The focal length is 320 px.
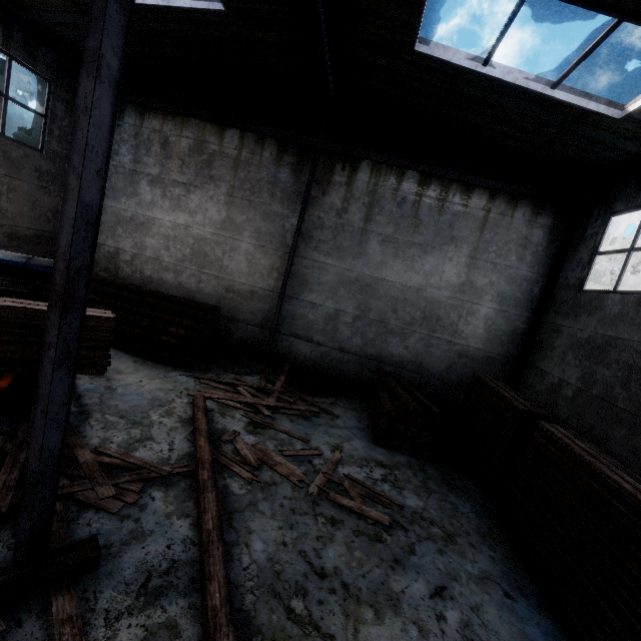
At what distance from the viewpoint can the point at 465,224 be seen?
9844 mm

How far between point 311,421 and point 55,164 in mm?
11406

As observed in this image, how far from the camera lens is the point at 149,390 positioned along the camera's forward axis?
7.25 metres

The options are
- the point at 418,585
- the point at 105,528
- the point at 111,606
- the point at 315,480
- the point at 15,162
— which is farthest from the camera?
the point at 15,162

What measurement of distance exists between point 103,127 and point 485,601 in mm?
6675

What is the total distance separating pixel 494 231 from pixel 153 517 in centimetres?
1071

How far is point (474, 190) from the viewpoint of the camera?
9703mm

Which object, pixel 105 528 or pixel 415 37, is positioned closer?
pixel 105 528

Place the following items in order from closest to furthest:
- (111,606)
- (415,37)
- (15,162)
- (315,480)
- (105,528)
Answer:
(111,606) → (105,528) → (315,480) → (415,37) → (15,162)

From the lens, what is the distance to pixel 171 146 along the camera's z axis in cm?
1059

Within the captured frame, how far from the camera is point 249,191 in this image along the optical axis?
10477 mm

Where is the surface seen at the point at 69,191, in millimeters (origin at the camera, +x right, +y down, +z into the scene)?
(-1923, -987, 2457)

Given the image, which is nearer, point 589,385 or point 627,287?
point 589,385

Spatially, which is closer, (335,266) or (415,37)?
(415,37)

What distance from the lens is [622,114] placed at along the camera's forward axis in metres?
6.36

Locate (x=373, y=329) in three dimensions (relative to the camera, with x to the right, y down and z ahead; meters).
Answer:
(1.73, 0.28, 10.55)

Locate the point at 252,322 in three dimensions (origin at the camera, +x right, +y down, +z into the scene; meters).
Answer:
(-2.32, 0.05, 10.99)

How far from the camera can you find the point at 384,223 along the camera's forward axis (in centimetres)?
1012

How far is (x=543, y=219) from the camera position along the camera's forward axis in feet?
31.4

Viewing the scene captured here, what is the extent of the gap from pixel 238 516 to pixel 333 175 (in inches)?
368

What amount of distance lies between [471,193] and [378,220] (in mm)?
2867

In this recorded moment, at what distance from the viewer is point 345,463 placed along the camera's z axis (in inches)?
254

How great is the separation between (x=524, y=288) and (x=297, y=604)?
9978mm
